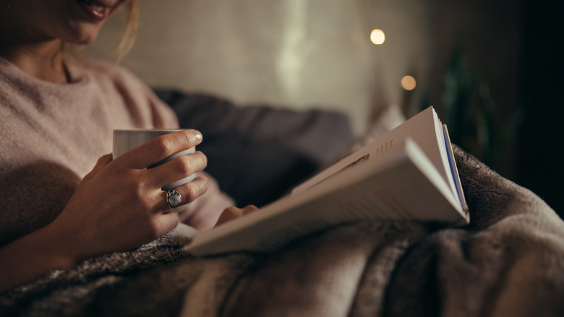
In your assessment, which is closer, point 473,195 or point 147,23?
point 473,195

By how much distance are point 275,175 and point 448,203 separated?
0.72 meters

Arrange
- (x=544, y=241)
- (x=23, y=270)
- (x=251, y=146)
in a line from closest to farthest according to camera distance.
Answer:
(x=544, y=241) → (x=23, y=270) → (x=251, y=146)

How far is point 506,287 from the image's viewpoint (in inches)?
10.2

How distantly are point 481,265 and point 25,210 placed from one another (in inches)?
21.8

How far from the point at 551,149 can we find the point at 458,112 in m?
0.65

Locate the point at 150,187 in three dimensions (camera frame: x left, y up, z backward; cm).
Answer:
(16, -4, -41)

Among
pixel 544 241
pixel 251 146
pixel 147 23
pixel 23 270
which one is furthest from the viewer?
pixel 147 23

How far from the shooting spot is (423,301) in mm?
288

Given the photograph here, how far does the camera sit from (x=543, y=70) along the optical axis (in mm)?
1952

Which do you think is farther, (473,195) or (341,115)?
(341,115)

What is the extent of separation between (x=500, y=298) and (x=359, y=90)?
1719mm

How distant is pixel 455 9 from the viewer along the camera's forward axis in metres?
2.03

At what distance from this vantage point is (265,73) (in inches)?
62.9

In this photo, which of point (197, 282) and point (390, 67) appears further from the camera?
point (390, 67)

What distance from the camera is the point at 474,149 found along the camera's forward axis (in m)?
1.78

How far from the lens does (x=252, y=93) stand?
5.16 ft

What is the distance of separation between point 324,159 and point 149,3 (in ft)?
2.88

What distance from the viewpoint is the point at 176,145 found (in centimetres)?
43

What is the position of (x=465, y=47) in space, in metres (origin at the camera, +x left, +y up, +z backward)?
(-1.14, 0.69, -2.08)

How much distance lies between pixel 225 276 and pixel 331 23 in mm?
1670

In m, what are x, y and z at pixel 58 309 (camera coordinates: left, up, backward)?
(0.21, -0.14, -0.31)

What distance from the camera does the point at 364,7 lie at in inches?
71.9
